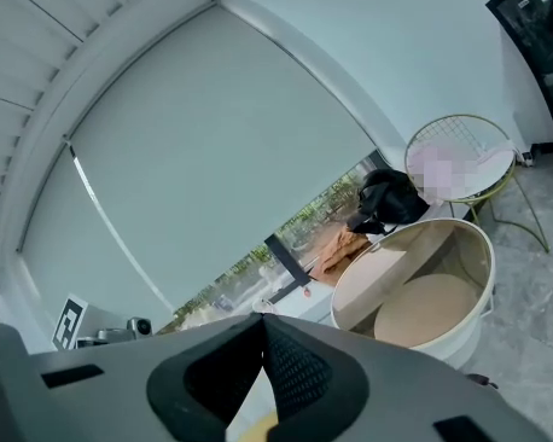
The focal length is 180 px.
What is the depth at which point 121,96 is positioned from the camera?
97.7 cm

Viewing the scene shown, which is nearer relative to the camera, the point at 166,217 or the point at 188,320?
the point at 166,217

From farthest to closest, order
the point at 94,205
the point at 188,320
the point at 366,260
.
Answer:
the point at 188,320 → the point at 94,205 → the point at 366,260

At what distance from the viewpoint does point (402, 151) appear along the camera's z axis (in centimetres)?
92.8

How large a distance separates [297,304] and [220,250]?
22.24 inches

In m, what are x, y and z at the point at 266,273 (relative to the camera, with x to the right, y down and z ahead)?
(-0.085, 0.452, 1.517)

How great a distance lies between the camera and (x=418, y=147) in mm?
776

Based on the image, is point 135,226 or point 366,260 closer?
point 366,260

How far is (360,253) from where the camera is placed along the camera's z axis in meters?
0.907

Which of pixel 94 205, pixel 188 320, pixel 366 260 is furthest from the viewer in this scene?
pixel 188 320

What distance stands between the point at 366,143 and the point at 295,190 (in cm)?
56.7

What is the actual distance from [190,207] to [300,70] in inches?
45.91

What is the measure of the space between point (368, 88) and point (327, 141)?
1.283ft

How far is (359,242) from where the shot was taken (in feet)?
3.030

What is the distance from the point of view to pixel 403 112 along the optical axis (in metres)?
0.852

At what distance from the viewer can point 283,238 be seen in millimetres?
1172

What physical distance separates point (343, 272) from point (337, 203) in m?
0.642

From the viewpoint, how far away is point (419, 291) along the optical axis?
70.1 centimetres

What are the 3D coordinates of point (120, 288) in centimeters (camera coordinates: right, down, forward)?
(-118.7, 50.9, 105.4)

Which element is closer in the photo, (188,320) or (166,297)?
(166,297)

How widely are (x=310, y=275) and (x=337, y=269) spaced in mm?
207

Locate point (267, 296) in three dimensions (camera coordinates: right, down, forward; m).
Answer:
(-0.061, 0.543, 1.243)

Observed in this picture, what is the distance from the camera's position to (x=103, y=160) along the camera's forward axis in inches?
39.43
